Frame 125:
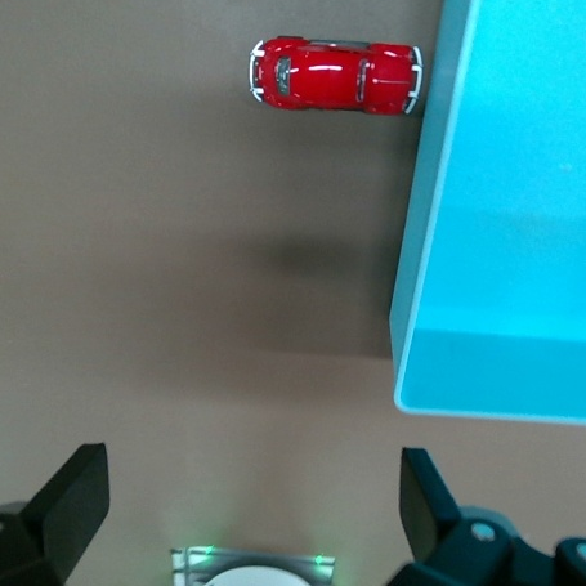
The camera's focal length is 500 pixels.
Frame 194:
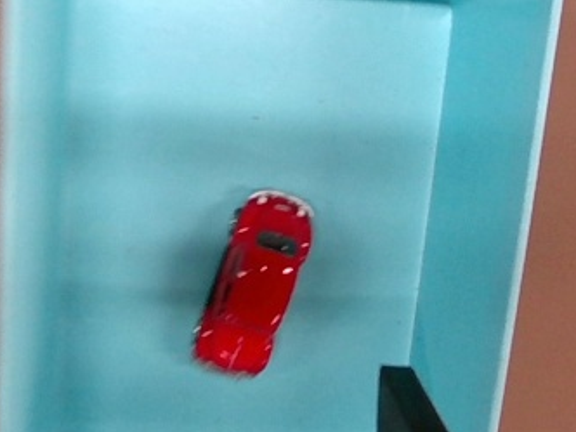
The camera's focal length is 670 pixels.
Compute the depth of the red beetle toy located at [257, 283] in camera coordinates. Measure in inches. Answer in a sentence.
The depth is 13.9 inches.

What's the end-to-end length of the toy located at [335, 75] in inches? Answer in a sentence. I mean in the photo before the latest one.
It comes to about 4.6 inches.

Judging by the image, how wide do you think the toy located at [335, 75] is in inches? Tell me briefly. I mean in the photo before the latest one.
Roughly 1.7 inches.

